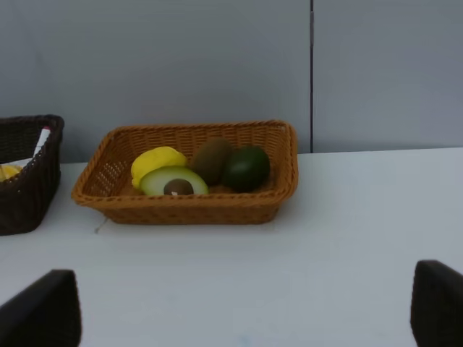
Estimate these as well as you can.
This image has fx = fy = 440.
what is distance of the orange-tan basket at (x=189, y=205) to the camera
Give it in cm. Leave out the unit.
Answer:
52.6
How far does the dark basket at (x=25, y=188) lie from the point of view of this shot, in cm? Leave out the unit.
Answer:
57.4
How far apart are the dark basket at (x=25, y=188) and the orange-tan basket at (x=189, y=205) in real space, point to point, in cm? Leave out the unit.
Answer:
22.1
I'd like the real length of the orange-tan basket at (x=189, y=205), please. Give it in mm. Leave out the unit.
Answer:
288
